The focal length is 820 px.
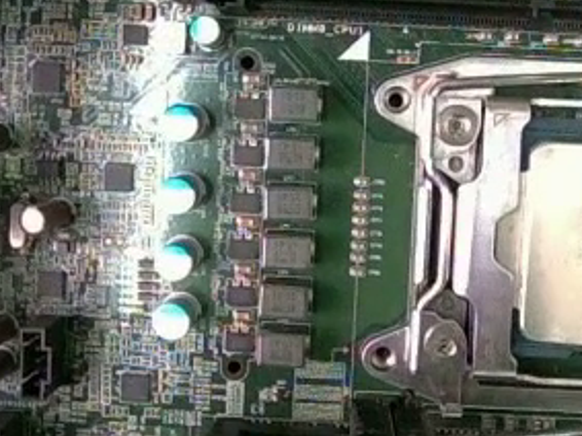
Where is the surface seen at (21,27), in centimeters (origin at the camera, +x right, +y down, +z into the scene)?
(-5.8, -4.1, 17.6)

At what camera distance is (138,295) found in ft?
0.596

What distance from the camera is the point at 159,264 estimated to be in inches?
6.76

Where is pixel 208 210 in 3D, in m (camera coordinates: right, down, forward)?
(-0.018, -0.002, 0.178)

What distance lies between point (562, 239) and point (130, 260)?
0.092 meters

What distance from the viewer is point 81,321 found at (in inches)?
7.24

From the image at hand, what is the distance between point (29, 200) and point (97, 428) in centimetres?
5.2

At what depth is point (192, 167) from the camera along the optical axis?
0.177 meters

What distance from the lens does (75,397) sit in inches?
7.33

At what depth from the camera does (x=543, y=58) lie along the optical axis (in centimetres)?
16.7

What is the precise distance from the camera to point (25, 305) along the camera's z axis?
18.4 centimetres

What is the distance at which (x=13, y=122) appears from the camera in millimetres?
179

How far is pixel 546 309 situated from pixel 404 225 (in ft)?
0.112

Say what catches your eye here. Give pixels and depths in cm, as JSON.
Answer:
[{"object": "green motherboard", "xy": [85, 161], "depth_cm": 17.9}, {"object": "cpu cover", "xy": [467, 243], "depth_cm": 16.8}]
